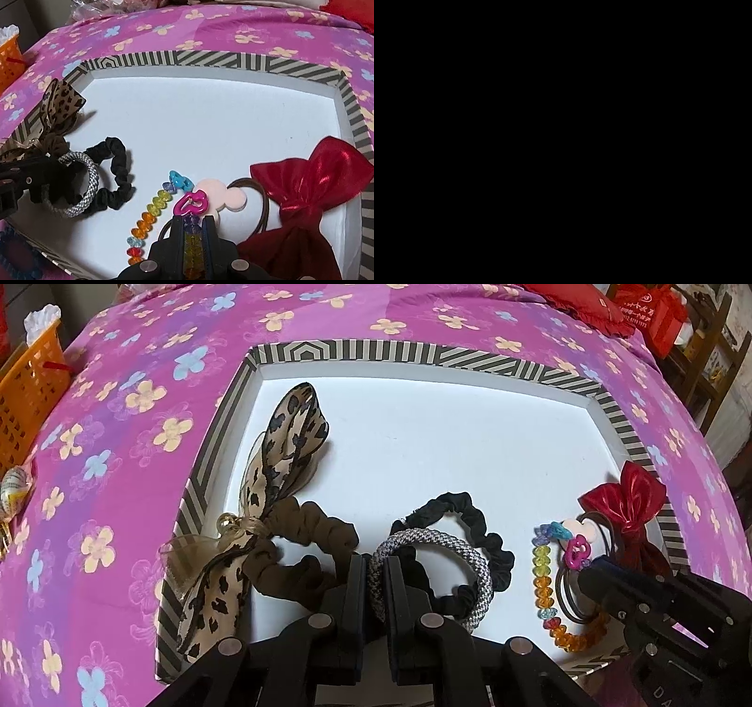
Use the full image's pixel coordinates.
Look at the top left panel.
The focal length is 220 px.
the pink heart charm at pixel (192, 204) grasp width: 1.5 cm
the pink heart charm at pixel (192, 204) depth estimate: 14.3 cm
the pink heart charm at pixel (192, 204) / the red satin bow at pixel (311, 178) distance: 7.9 cm
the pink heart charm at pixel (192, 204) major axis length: 2.1 cm
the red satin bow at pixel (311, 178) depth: 12.2 cm
